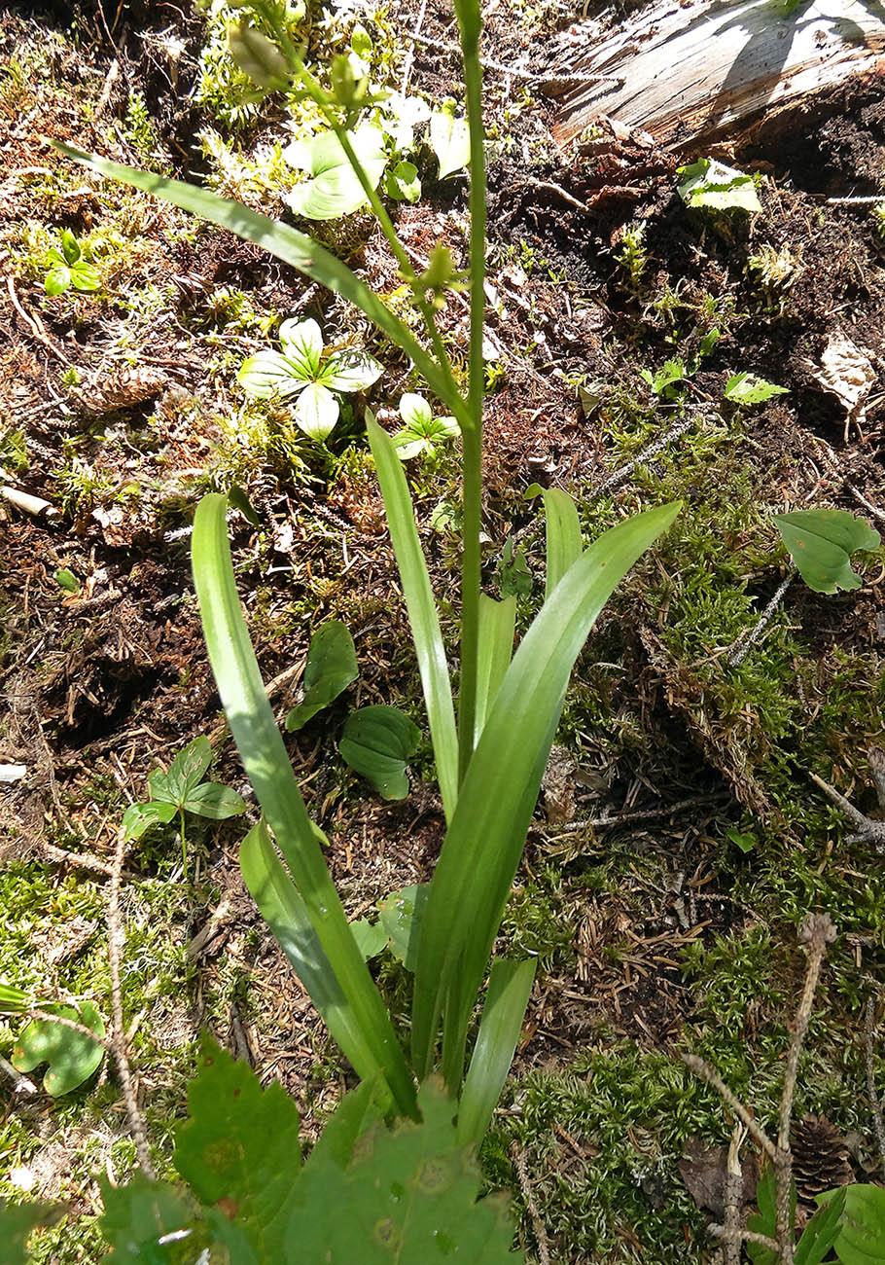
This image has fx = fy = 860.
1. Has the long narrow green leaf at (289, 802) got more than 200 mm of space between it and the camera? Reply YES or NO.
YES
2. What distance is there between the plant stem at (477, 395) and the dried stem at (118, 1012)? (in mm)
324 mm
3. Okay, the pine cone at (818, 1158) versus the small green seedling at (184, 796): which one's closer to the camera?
the pine cone
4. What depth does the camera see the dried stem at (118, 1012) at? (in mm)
402 mm
